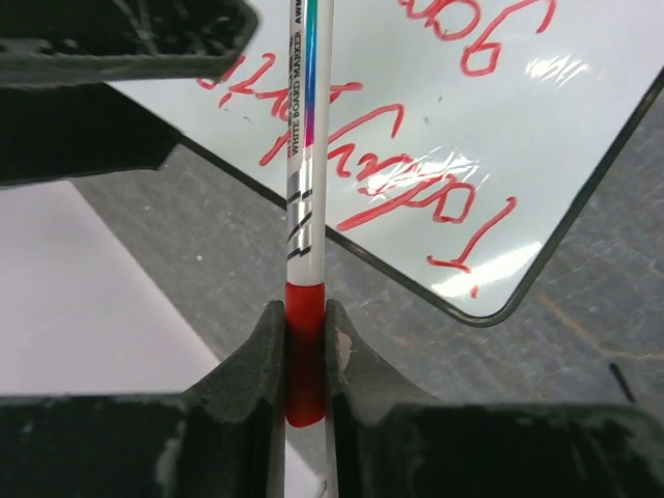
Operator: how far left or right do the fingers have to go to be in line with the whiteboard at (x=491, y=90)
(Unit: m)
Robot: 0.097 m right, approximately.
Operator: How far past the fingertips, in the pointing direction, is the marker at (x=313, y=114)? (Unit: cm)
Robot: I'd say 1.4 cm.
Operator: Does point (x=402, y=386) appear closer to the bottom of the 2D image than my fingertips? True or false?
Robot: True.
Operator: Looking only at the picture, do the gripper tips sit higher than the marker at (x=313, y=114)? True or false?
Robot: False.
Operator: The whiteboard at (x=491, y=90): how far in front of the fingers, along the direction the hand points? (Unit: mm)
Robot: The whiteboard at (x=491, y=90) is 134 mm ahead.
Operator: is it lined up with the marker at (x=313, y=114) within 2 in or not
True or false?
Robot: False.
